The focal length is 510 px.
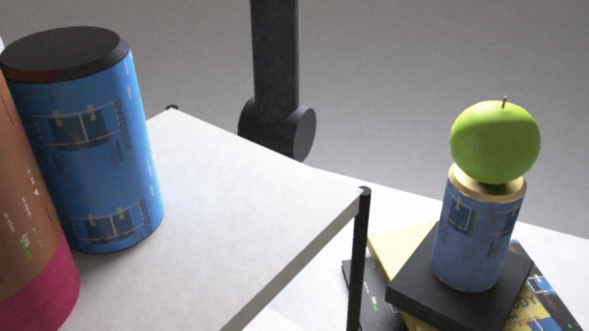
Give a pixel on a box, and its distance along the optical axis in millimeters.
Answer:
(452,303), 484 millimeters

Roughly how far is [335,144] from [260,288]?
1619mm

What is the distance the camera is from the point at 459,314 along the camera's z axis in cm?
47.4

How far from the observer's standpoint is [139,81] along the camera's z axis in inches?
91.94

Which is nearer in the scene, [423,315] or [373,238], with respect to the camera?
[423,315]

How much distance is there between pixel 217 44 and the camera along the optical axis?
267.4 centimetres

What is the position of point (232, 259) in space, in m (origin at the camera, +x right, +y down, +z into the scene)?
(-0.037, 0.057, 0.304)

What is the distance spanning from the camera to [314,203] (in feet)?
1.132

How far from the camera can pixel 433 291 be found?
0.496m

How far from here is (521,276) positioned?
20.10 inches

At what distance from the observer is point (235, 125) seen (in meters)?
2.006

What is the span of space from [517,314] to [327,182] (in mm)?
276

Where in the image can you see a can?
[87, 134]

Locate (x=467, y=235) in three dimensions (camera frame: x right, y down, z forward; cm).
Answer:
(15.4, 6.2, 45.1)

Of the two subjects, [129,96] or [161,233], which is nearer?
[129,96]

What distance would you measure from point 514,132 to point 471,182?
62 millimetres

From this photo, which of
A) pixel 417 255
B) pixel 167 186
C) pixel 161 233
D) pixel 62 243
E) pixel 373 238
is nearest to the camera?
pixel 62 243

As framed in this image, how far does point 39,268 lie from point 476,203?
0.334 meters

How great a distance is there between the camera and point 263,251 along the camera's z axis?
1.015 feet
